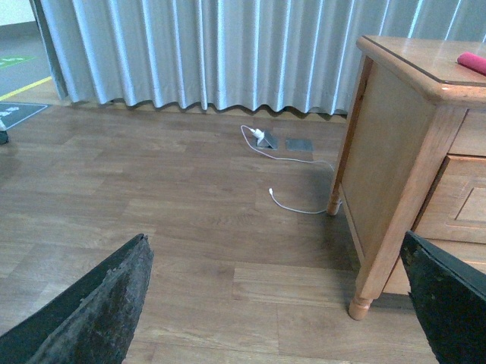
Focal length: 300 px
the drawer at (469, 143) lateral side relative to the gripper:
right
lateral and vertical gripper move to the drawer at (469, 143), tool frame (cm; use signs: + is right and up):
(29.6, -8.5)
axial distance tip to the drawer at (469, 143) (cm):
29.9
